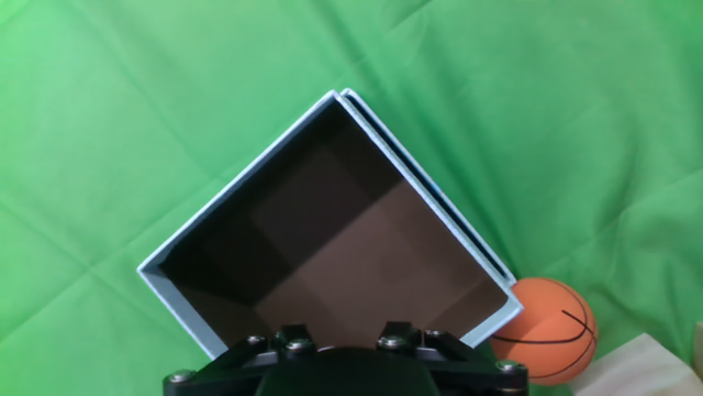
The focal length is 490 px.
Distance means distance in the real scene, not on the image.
how far is it pixel (637, 28) to pixel (495, 345)
Tell me briefly.
8.2 in
Verify: pixel (495, 345) has smaller depth from the camera than pixel (43, 169). (yes/no)
Yes
Less than 30 in between the lens and pixel (537, 224)? (yes/no)
Yes
Please give distance of pixel (544, 263) from pixel (43, 169). Tell me briefly.
It comes to 13.8 in.
